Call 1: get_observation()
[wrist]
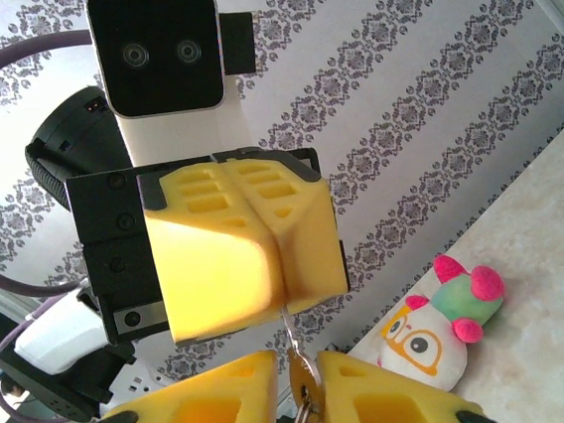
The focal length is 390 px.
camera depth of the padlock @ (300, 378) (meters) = 0.081
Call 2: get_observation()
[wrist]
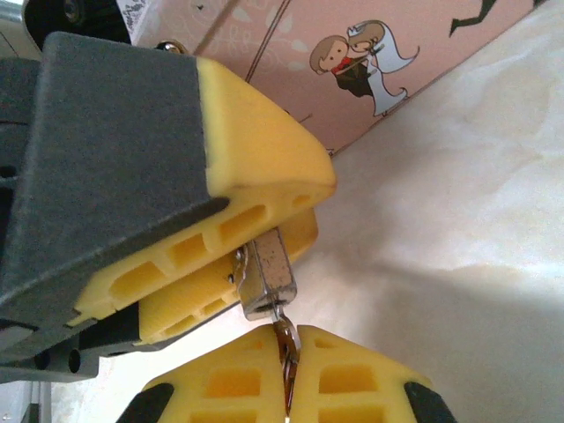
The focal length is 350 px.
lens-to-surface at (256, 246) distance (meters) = 0.083
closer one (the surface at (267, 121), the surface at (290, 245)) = surface at (267, 121)
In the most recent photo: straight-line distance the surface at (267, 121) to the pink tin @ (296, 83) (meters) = 0.049
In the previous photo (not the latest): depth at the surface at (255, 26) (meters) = 0.643
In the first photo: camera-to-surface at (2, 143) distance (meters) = 0.653
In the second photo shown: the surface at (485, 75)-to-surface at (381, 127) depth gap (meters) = 0.028
